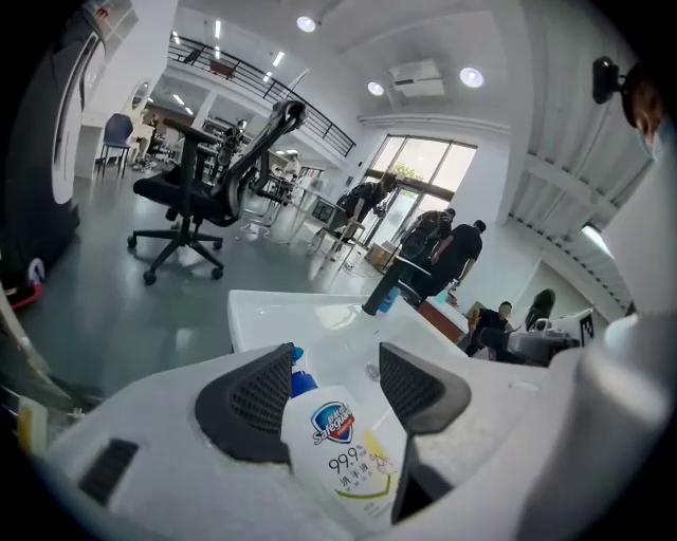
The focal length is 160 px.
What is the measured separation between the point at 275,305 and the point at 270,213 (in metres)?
3.001

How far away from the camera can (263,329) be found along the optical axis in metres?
0.222

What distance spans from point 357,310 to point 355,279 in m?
1.870

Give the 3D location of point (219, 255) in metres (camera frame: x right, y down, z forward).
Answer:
(-0.907, -0.085, 1.054)

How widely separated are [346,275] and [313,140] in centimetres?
528.6

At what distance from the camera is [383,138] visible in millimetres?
4876

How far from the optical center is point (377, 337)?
16.38 inches

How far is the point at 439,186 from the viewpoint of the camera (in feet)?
12.293

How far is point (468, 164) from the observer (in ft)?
10.557

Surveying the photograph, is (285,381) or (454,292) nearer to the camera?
(285,381)

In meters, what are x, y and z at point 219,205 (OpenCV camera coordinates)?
(-0.609, -0.312, 0.678)

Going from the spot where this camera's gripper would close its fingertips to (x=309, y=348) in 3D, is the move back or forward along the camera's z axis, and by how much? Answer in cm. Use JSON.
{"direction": "forward", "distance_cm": 13.8}

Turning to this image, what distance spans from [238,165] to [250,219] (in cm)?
166.0

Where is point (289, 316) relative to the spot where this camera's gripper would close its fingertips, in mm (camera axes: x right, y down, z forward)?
(-98, 38, 167)

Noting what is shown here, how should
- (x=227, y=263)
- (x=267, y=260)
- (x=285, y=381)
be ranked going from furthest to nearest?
(x=267, y=260) > (x=227, y=263) > (x=285, y=381)

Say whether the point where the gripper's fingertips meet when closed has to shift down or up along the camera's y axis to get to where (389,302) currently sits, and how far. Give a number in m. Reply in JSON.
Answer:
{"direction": "down", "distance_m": 0.064}

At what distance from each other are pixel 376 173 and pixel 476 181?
329.2cm

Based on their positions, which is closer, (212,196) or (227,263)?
(212,196)

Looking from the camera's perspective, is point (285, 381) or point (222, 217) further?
point (222, 217)

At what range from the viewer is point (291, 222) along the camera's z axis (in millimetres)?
3133

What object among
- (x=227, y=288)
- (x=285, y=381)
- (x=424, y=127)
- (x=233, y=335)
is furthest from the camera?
(x=424, y=127)

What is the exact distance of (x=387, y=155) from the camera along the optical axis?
194.90 inches

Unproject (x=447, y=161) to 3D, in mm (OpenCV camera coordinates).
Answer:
(3176, -3065, 3600)

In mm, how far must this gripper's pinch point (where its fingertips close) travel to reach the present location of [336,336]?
221

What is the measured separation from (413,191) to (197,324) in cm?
536.8

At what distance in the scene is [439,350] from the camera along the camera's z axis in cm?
49.0

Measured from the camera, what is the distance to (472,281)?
2.852 metres
